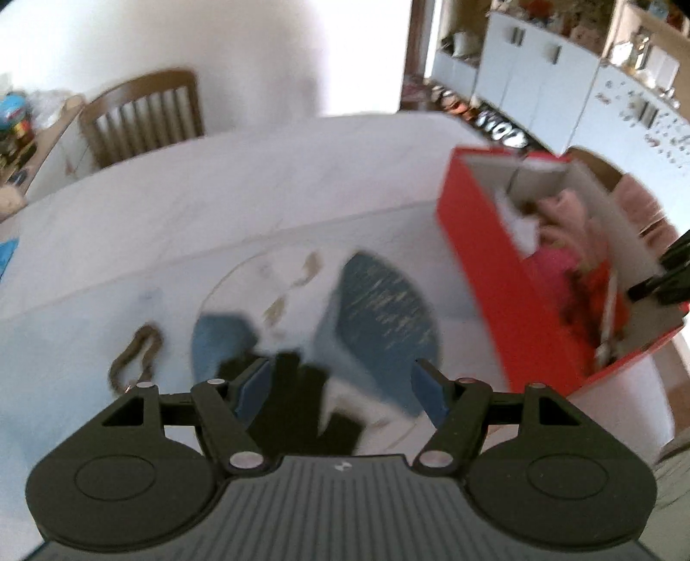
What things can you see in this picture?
I can see a white table, a round mat, a red box with cloth in it, a small dark loop, a wooden chair, white cabinets, some shoes on the floor and the black gripper.
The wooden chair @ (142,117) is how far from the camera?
87.8 cm from the camera.
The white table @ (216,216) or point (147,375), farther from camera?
Farther: the white table @ (216,216)
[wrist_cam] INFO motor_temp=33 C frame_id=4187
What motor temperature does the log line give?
The log line gives a motor temperature of 33 C.
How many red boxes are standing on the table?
There is one red box on the table.
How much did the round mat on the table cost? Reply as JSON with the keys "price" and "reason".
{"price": null, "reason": "The photo doesn't show what the mat cost, so I can't tell."}
